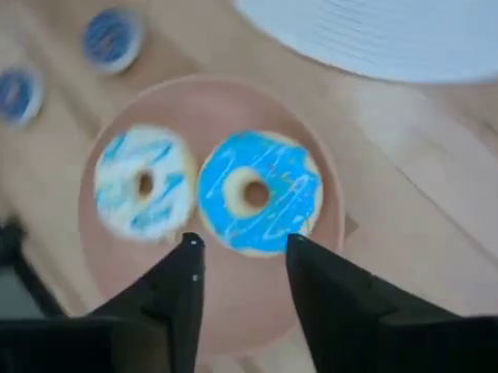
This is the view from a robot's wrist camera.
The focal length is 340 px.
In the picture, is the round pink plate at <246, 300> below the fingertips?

yes

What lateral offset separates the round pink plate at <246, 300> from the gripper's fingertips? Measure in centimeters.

right: 1.3

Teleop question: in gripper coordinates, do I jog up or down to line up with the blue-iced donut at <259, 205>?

down

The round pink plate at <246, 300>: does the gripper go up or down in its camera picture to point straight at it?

down

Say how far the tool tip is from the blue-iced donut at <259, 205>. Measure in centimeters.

10.3

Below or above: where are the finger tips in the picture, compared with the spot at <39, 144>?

below

